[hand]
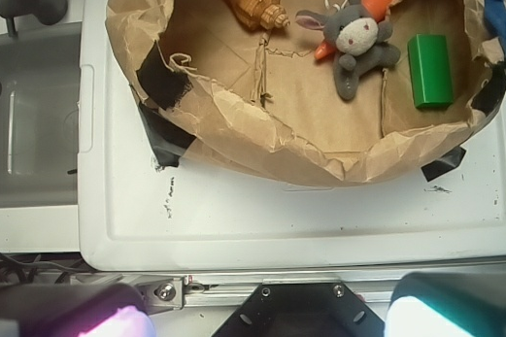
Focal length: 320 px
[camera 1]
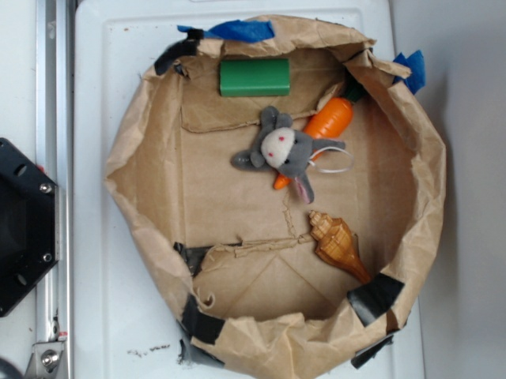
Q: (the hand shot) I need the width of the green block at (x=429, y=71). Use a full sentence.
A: Width-wise, the green block at (x=429, y=71) comes in at 3.4 cm.
